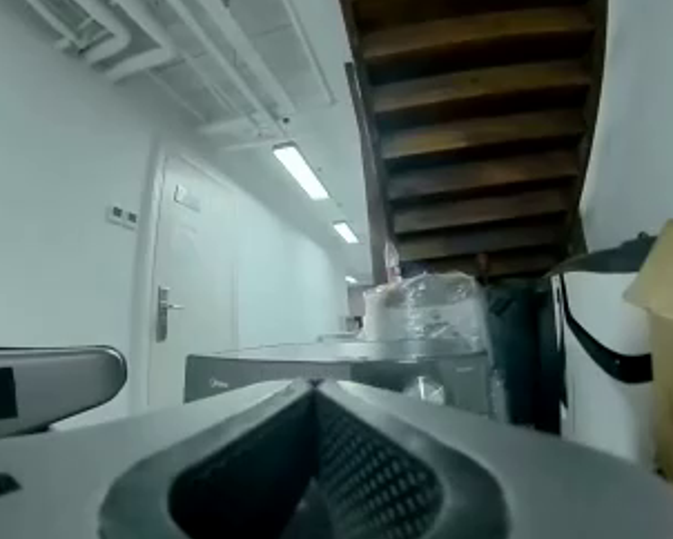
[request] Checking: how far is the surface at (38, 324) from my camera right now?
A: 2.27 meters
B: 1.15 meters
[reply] B
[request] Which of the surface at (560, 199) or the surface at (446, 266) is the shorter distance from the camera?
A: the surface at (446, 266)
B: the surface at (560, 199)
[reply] B
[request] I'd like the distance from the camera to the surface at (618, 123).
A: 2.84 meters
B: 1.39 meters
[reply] B
